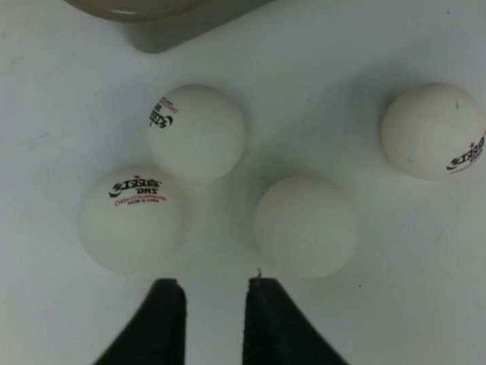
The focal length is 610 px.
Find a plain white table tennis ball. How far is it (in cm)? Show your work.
Position in the image: (196, 127)
Endpoints: (148, 133), (246, 133)
Apparent span = 246 − 148 = 98 px
Actual span ≈ 3.8 cm
Depth = focal length × actual span ÷ apparent span = 610 × 3.8 ÷ 98 = 23.7 cm
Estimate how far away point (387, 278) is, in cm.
25.0
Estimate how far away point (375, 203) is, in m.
0.26
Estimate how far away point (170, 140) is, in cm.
22.8
